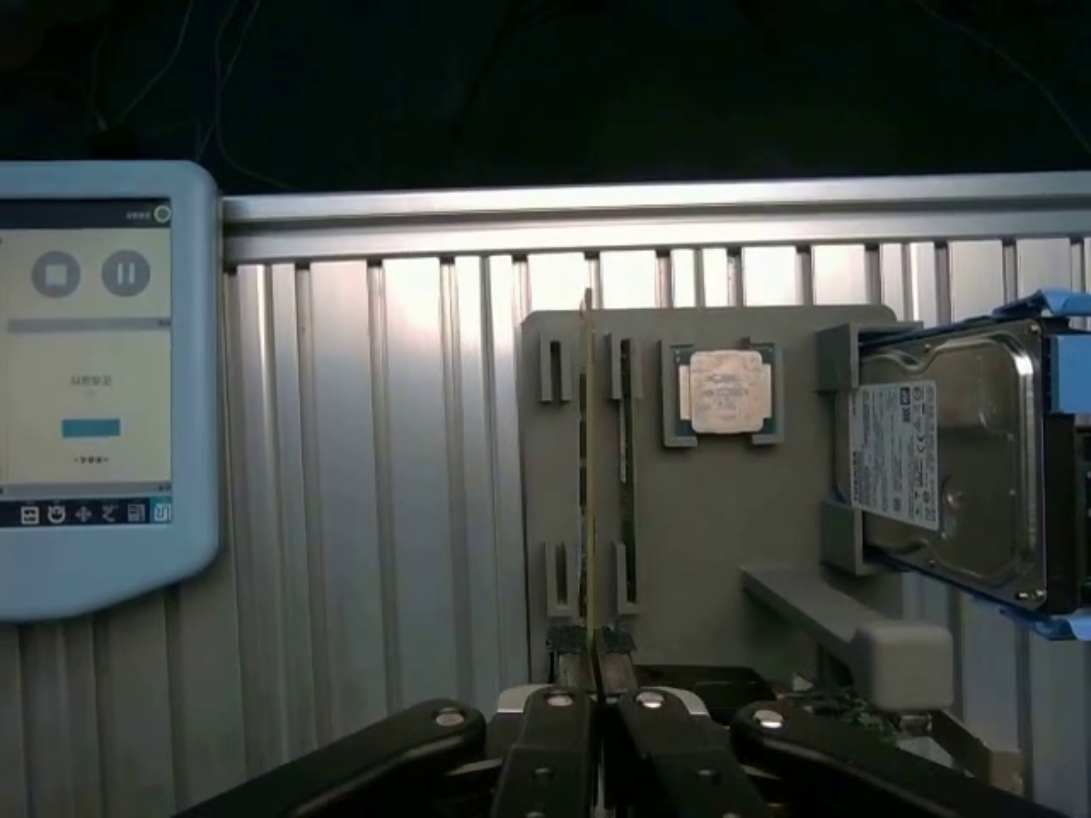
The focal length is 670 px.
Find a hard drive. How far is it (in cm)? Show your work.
Location: (960, 459)
Edge pixels: (961, 585), (964, 323)
Size in the image = √((964 - 961)² + (585 - 323)²) = 262 px
True size ≈ 10.4 cm
Distance from the camera = focal length × true size / size in the image = 670 × 10.4 / 262 = 26.6 cm
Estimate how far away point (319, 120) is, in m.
1.182
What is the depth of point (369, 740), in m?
0.090
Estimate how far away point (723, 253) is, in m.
0.376
